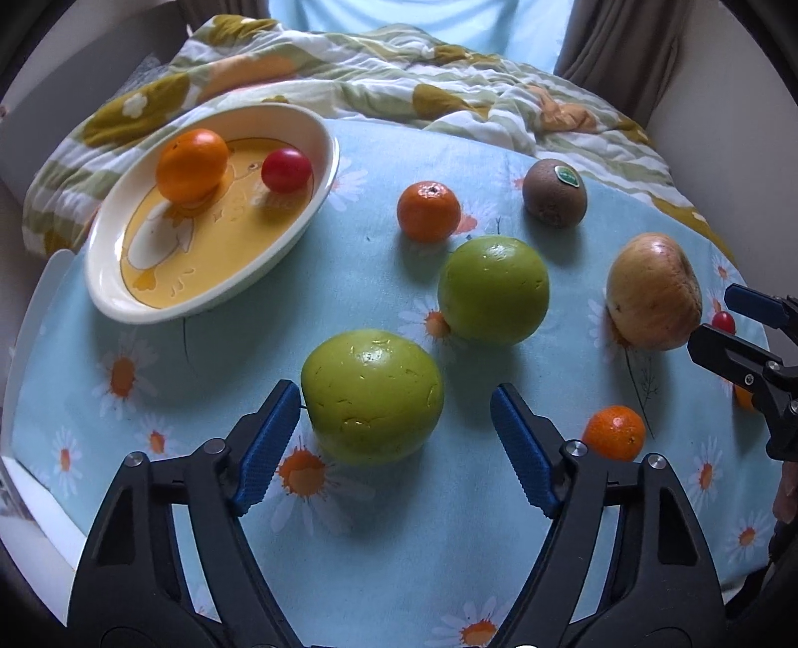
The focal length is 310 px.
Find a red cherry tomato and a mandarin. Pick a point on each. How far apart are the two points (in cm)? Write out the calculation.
Red cherry tomato: at (287, 170), depth ≈ 16.9 cm
Mandarin: at (427, 211), depth ≈ 16.1 cm
Difference in the image plane ≈ 9.1 cm
Depth difference = 16.9 - 16.1 = 0.8 cm
Straight-line distance = √(difference in the image plane² + depth difference²) = √(9.1² + 0.8²) = 9.1 cm
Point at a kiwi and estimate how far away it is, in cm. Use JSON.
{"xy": [554, 193], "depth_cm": 17.3}
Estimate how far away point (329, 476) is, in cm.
12.4
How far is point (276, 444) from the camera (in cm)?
8.6
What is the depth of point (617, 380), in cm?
15.0
